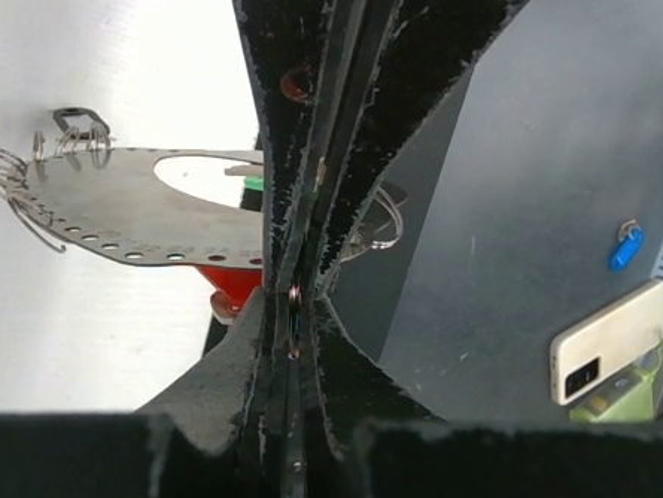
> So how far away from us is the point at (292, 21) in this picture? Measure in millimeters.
83 mm.
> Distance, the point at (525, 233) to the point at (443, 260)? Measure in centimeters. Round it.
9 cm.
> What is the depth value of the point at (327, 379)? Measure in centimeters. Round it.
9 cm.
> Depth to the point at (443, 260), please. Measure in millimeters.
531 mm.
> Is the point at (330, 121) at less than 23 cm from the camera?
Yes.
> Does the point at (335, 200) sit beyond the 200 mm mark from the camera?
No.
